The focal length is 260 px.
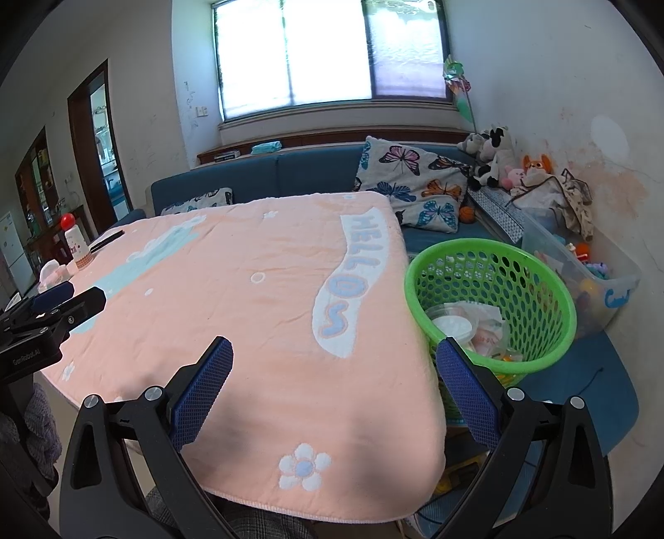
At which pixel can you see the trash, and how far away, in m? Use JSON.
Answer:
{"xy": [477, 326], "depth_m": 0.330}

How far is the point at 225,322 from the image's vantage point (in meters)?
0.315

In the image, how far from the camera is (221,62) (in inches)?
63.42

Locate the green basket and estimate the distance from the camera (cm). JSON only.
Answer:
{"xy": [535, 286], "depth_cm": 33.6}

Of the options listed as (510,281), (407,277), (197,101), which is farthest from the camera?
(197,101)

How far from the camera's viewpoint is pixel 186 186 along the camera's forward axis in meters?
1.466

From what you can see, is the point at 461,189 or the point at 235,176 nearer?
the point at 461,189

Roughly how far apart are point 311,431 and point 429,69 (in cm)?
240.1

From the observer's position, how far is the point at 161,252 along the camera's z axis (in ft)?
1.721

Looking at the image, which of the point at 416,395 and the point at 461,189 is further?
the point at 461,189

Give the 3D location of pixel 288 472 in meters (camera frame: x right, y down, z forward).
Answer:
(-0.038, 0.169, 0.158)

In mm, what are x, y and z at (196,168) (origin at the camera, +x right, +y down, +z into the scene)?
(-998, -722, 1564)

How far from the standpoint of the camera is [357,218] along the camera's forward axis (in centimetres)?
55.5

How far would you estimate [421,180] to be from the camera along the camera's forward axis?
118.8 centimetres

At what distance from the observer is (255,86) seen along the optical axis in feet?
5.777

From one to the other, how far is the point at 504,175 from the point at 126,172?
2.708 m

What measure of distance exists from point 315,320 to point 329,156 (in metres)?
1.219

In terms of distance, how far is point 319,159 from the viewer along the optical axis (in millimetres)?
1336

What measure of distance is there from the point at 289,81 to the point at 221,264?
2049 mm
